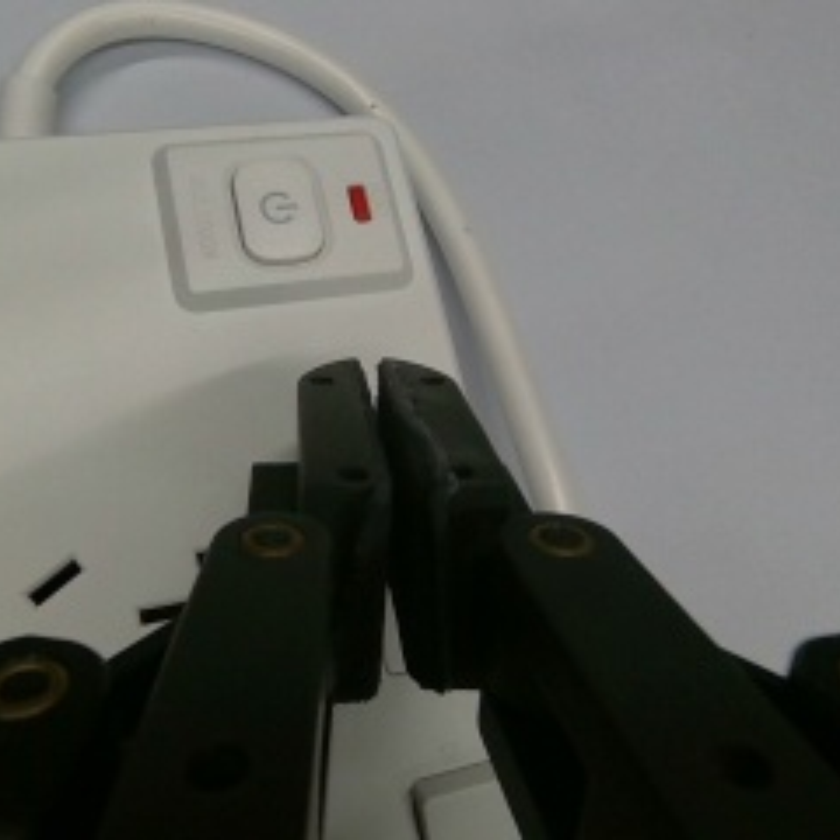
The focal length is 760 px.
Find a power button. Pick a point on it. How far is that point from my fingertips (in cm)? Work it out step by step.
Where the fingertips would meet: at (386, 434), depth ≈ 11.2 cm
Power button: at (274, 194), depth ≈ 12.2 cm
Forward = object depth - fingertip depth = 12.2 - 11.2 = 1.0 cm
Right of the fingertips ≈ -1.7 cm
Down from the fingertips ≈ -3.8 cm
Total distance = √(forward² + right² + down²) = √(1.0² + (-1.7)² + (-3.8)²) = 4.3 cm
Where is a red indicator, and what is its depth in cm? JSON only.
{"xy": [358, 187], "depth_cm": 12.5}
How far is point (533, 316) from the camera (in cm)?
15.2
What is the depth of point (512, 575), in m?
0.069
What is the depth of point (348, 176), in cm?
12.6
